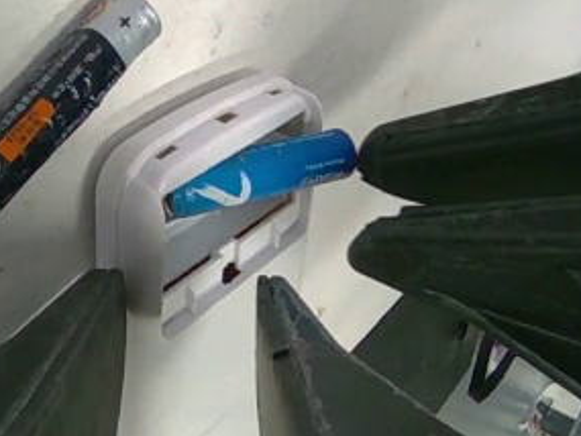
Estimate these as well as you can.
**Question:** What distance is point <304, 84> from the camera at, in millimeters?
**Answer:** 203 millimeters.

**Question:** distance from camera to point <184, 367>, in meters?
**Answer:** 0.177 meters, roughly.

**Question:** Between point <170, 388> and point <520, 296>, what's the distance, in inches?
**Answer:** Looks like 2.7 inches.

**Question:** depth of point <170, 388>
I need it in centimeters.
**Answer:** Somewhere near 17.7 centimeters.

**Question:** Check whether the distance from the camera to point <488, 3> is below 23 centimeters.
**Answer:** No

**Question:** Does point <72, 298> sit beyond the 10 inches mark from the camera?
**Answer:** No

